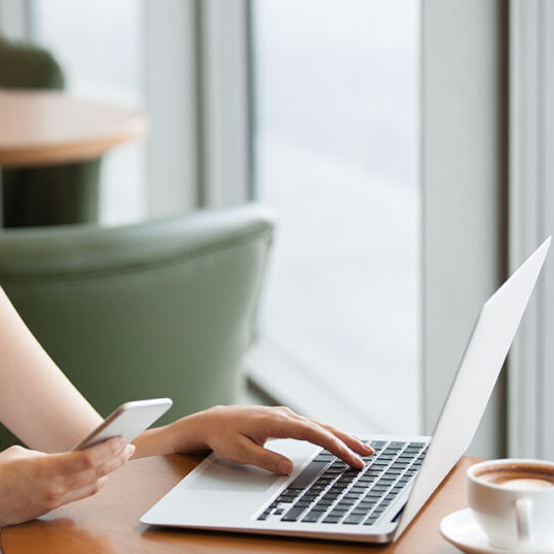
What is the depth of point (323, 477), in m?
1.987
